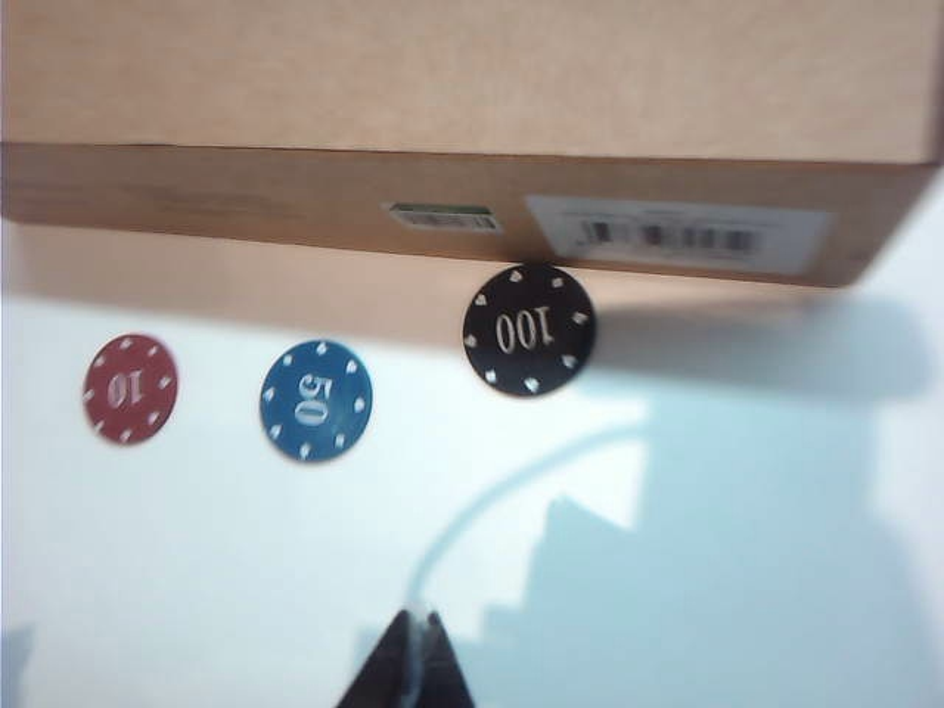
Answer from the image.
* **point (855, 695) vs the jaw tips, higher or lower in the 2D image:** lower
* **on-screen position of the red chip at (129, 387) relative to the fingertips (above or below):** above
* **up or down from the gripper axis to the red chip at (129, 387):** down
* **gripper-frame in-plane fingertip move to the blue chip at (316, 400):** 44 mm left, then 38 mm down
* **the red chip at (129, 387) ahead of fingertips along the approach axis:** 125 mm
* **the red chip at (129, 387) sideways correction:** 113 mm left
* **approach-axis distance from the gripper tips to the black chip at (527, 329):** 102 mm
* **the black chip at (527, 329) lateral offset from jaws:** 20 mm right
